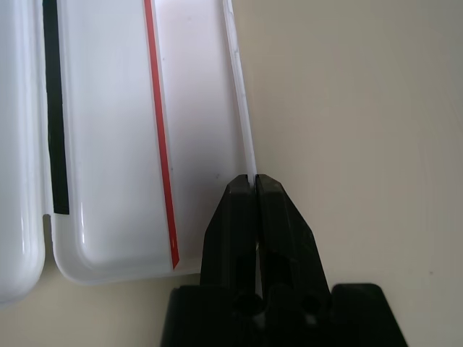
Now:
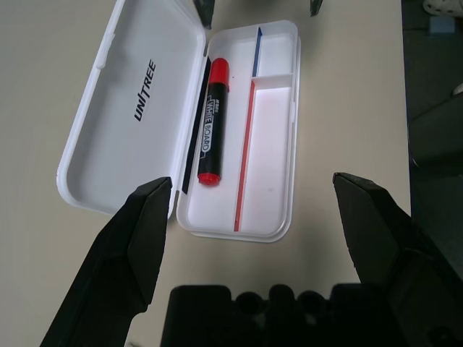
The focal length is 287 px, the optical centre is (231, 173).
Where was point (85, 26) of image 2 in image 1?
out of view
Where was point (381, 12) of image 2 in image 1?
out of view
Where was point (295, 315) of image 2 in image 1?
on the gripper
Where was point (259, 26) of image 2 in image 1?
out of view
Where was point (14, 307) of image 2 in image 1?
out of view
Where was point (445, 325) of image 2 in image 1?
on the gripper
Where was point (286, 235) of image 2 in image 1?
hidden
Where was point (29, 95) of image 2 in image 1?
out of view
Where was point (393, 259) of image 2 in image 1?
on the gripper
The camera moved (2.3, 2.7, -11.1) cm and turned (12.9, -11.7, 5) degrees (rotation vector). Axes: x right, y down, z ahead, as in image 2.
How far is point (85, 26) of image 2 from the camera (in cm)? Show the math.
Same point in image 1: out of view, so can't triangulate
Depth ≈ 35.7 cm
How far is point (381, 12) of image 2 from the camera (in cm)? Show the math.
Same point in image 1: out of view, so can't triangulate
Depth ≈ 24.8 cm
